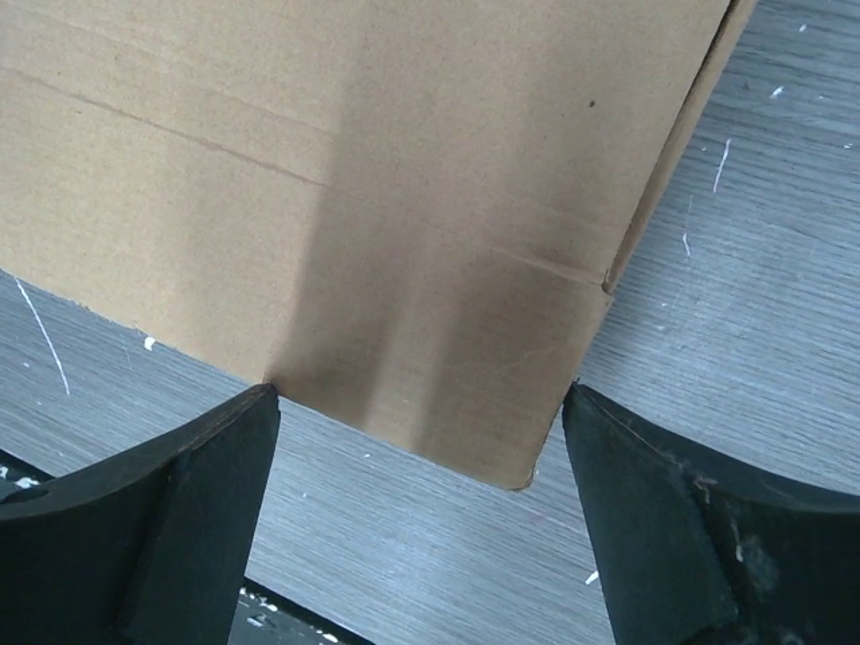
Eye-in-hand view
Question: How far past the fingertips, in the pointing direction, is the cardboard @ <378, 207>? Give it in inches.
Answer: about 0.8 in

